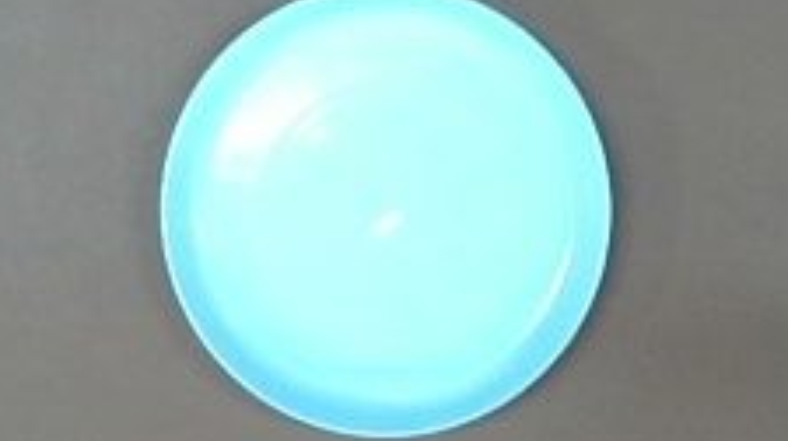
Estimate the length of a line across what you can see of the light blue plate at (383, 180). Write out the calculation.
True span ≈ 18.6 cm
Edge pixels: (162, 210), (611, 210)
Span in the image = 611 − 162 = 449 px
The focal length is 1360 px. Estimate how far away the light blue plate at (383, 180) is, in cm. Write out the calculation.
Depth = focal length × true span / span in the image = 1360 × 18.6 / 449 = 56.3 cm
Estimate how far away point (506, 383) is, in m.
0.576
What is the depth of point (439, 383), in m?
0.584
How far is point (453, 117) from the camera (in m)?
0.566
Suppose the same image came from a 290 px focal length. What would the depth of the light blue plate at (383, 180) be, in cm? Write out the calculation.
Depth = focal length × true span / span in the image = 290 × 18.6 / 449 = 12.0 cm
